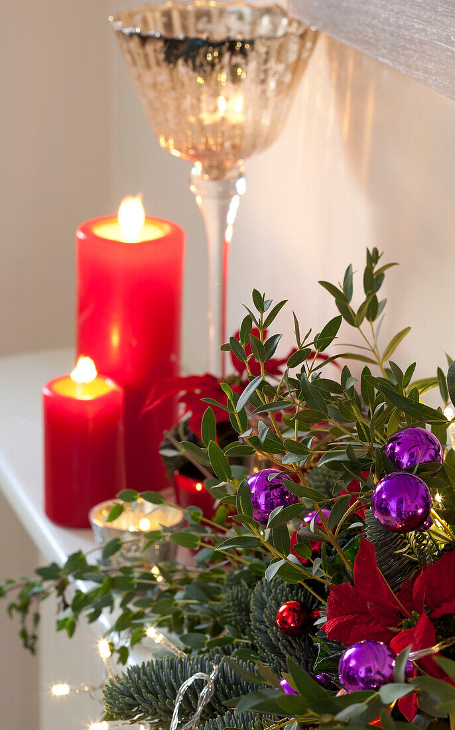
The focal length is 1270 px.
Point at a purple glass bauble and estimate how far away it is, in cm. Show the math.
Position in the image: (401, 502)
Opposite edges: (389, 474), (414, 529)
Size in pixels = sqrt((414 - 389)**2 + (529 - 474)**2) = 60 px
Actual size ~ 3.5 cm
Distance = focal length * actual size / size in pixels = 1270 * 3.5 / 60 = 74.1 cm
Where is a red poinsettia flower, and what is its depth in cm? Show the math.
Position in the image: (364, 604)
Opposite edges: (353, 643), (373, 545)
Size in pixels = sqrt((373 - 353)**2 + (643 - 545)**2) = 100 px
Actual size ~ 5.9 cm
Distance = focal length * actual size / size in pixels = 1270 * 5.9 / 100 = 74.9 cm
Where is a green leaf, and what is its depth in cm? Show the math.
Position in the image: (409, 404)
Opposite edges: (375, 383), (444, 421)
Size in pixels = sqrt((444 - 375)**2 + (421 - 383)**2) = 79 px
Actual size ~ 4.6 cm
Distance = focal length * actual size / size in pixels = 1270 * 4.6 / 79 = 73.9 cm
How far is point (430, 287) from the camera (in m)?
1.143
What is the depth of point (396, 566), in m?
0.796
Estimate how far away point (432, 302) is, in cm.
114.3
